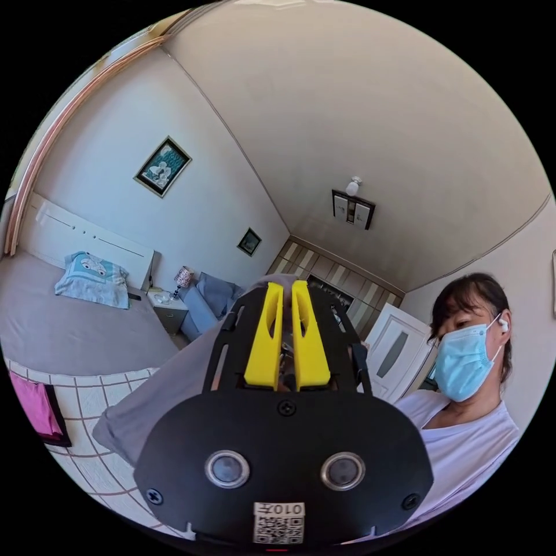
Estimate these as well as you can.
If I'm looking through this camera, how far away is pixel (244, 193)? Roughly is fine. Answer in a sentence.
Pixel (244, 193) lies at roughly 3.8 m from the camera.
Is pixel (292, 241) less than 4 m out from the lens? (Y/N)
N.
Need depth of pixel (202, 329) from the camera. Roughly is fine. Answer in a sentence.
The estimated depth of pixel (202, 329) from the camera is 3.0 m.
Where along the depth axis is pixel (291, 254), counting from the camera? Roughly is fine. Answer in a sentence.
In this image, the depth of pixel (291, 254) is roughly 6.7 m.
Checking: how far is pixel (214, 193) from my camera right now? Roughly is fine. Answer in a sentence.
Pixel (214, 193) lies at roughly 3.1 m from the camera.
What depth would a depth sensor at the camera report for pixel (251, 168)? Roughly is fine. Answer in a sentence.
The depth of pixel (251, 168) is 3.5 m.
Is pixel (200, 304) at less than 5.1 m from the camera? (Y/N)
Y.
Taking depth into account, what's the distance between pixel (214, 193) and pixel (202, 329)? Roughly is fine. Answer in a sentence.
The real-world distance between pixel (214, 193) and pixel (202, 329) is approximately 2.9 m.
